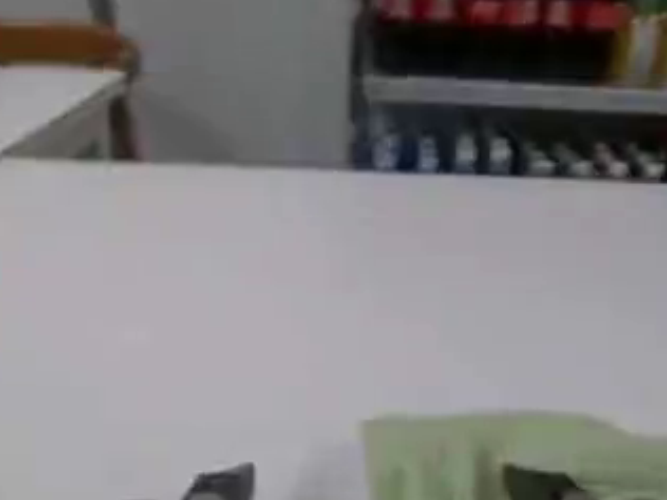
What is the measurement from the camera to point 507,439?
28.7 centimetres

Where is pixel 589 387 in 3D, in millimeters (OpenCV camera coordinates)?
(122, 65, 324)

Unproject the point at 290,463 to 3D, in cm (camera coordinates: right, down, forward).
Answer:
(-1.7, 8.5, 27.1)

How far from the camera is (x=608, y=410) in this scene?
30.7cm

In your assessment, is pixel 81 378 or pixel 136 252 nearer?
pixel 81 378

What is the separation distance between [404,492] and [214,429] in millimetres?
85

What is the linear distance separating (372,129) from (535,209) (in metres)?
1.025

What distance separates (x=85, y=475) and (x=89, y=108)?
65.3 centimetres

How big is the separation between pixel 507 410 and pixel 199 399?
0.451 ft

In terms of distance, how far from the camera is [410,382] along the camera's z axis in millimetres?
324

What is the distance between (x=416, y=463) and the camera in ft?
0.895

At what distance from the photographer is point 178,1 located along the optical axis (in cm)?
179.8

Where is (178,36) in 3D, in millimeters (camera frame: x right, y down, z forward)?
(-395, -540, 1833)

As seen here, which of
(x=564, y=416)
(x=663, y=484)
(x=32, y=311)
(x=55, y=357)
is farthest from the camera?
(x=32, y=311)

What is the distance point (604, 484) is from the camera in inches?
10.39

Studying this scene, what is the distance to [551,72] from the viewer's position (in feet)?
4.236

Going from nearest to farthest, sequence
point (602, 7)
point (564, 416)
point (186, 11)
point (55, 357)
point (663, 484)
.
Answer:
point (663, 484)
point (564, 416)
point (55, 357)
point (602, 7)
point (186, 11)

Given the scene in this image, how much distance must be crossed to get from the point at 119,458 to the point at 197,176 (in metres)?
0.334

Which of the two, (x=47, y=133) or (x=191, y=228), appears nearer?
(x=191, y=228)

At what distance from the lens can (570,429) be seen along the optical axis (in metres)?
0.293

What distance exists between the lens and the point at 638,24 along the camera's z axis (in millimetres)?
1245

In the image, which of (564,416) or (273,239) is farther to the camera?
(273,239)

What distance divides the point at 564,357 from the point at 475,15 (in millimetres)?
1012
